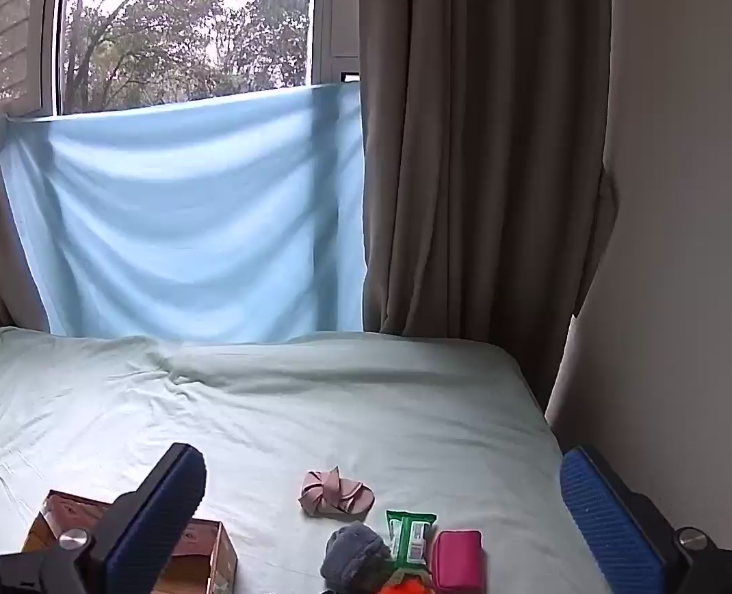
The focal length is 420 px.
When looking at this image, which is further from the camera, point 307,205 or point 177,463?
point 307,205

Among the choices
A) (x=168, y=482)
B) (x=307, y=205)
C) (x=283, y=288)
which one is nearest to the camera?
(x=168, y=482)

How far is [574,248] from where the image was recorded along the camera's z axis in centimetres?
89.5

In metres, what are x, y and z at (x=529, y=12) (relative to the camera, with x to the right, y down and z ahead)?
(0.352, -0.640, 0.721)

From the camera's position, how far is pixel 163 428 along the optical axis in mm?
742

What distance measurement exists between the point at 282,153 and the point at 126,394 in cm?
70.9

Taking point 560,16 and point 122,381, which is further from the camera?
point 122,381

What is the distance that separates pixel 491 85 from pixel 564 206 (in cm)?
33.2

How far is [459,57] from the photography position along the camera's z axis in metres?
0.757

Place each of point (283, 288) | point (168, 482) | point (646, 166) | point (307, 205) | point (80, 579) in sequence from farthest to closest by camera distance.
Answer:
1. point (283, 288)
2. point (307, 205)
3. point (646, 166)
4. point (168, 482)
5. point (80, 579)

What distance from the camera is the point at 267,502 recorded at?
0.609m

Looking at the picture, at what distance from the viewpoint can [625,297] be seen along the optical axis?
2.494 feet

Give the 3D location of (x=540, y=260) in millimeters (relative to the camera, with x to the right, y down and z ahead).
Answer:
(429, -94, 971)

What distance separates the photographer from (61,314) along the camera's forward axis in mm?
1221

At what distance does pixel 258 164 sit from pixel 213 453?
729mm

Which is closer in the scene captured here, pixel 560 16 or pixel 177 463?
pixel 177 463

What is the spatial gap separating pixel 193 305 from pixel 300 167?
1.740ft

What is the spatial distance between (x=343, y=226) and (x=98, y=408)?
30.72 inches

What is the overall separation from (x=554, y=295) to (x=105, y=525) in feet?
3.469

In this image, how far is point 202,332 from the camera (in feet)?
4.119

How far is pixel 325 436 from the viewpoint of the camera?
749 mm

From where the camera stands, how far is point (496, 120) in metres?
0.830

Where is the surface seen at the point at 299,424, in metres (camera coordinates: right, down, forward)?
(-0.128, 0.243, 0.776)
